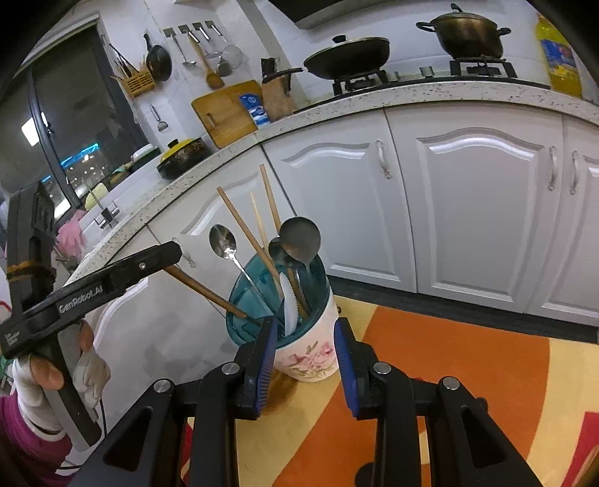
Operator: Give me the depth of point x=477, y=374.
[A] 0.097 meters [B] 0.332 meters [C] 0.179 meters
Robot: [C] 0.179 meters
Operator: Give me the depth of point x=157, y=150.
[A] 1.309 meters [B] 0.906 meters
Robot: [B] 0.906 meters
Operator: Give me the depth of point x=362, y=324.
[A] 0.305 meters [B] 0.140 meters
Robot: [A] 0.305 meters
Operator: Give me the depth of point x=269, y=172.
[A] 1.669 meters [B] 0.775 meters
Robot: [B] 0.775 meters
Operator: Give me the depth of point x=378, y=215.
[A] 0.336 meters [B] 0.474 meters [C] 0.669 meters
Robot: [C] 0.669 meters
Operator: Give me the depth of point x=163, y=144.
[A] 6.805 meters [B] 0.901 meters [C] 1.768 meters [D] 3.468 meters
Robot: [B] 0.901 meters
